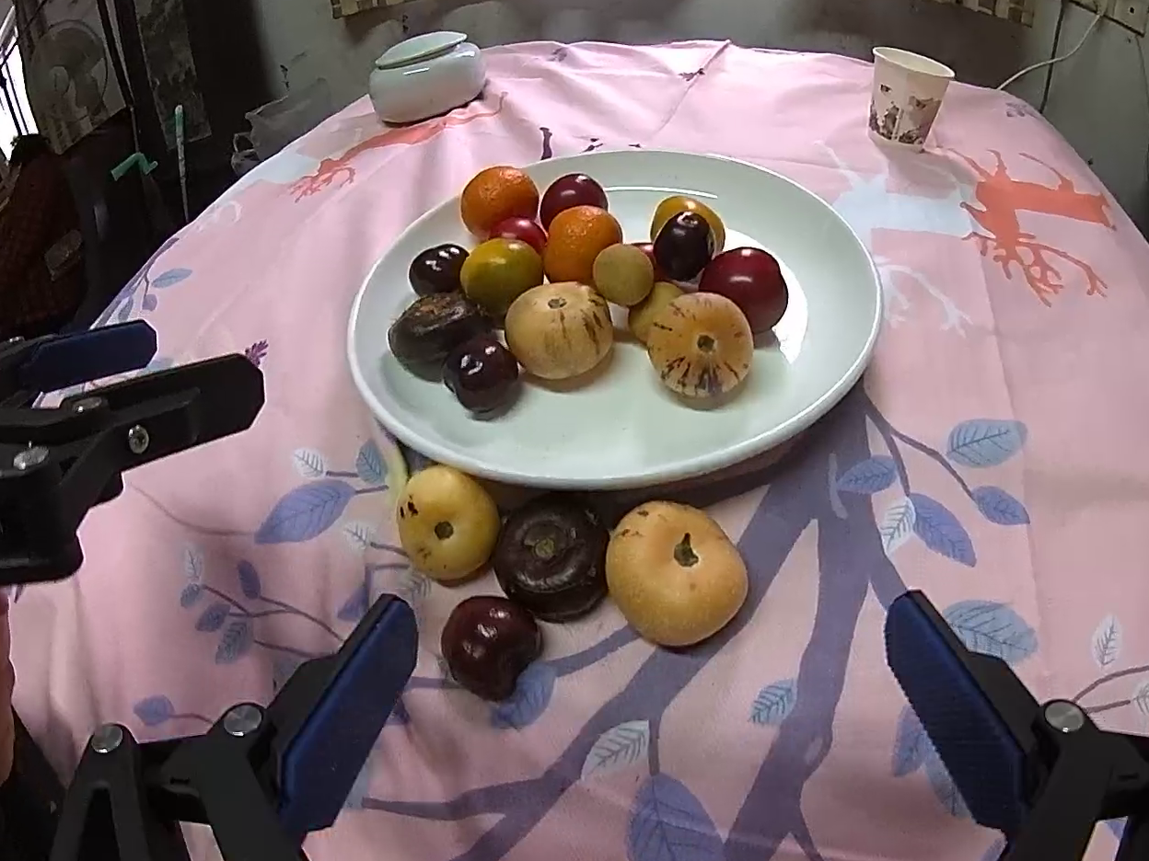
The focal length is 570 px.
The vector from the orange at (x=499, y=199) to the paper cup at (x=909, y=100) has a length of 34.2 centimeters.
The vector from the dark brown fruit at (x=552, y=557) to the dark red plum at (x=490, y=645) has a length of 3.6 centimeters.
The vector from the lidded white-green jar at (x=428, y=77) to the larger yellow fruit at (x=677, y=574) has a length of 58.9 centimeters.
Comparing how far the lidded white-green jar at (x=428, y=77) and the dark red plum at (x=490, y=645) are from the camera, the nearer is the dark red plum.
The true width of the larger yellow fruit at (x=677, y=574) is 4.1 centimeters.
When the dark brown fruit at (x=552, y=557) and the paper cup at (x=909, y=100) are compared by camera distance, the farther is the paper cup.
